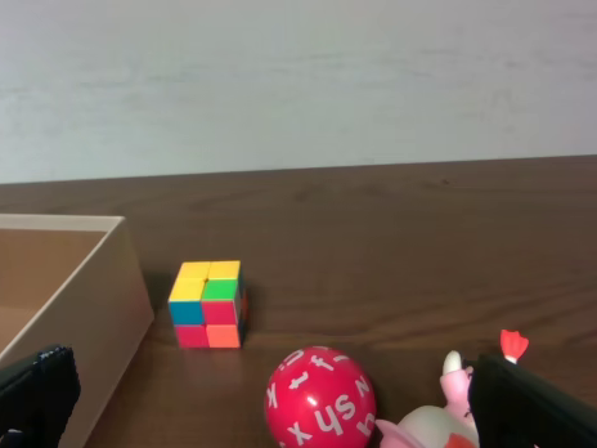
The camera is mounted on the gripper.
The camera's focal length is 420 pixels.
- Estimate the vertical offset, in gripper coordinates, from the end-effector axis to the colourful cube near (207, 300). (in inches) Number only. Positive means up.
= -4.0
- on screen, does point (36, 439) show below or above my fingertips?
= below
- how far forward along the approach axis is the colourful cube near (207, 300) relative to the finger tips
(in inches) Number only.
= 7.2
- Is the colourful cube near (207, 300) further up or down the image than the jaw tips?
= up
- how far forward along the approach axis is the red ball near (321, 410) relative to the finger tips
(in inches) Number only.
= 3.3
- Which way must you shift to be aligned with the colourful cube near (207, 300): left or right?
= left
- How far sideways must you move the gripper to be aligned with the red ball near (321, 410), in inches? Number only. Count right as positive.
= 1.1
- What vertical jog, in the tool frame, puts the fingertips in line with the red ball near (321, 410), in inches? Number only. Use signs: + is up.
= -4.0
